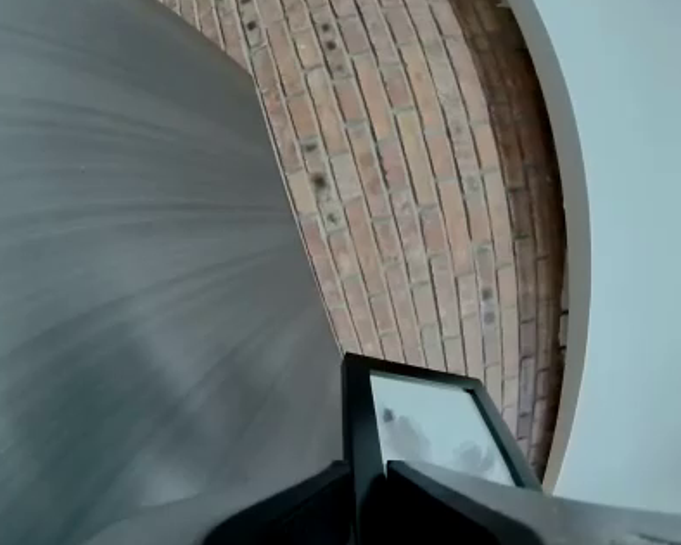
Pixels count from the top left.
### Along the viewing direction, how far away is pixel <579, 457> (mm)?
528 mm

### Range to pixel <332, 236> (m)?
0.697 m

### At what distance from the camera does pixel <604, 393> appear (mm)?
482 mm

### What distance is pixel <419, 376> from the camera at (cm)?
15.2 cm

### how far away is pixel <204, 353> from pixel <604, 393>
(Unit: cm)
97.7 cm

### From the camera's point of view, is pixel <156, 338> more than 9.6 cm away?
yes

